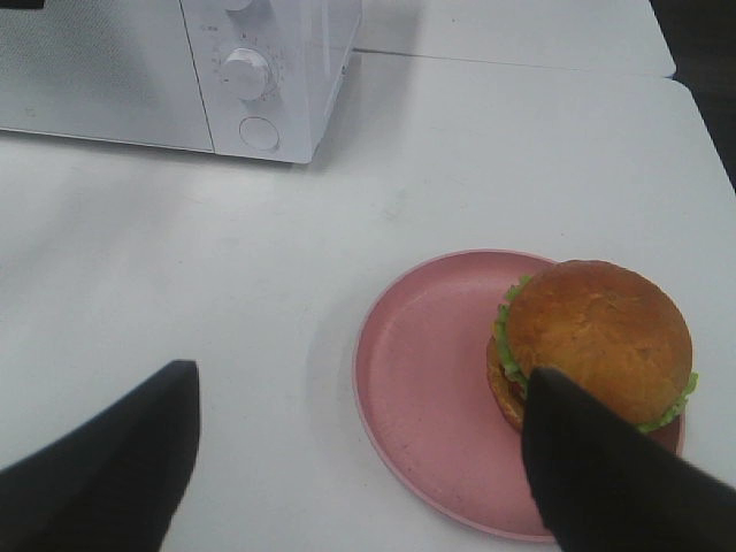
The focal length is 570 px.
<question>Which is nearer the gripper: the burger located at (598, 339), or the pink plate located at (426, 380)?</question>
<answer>the burger</answer>
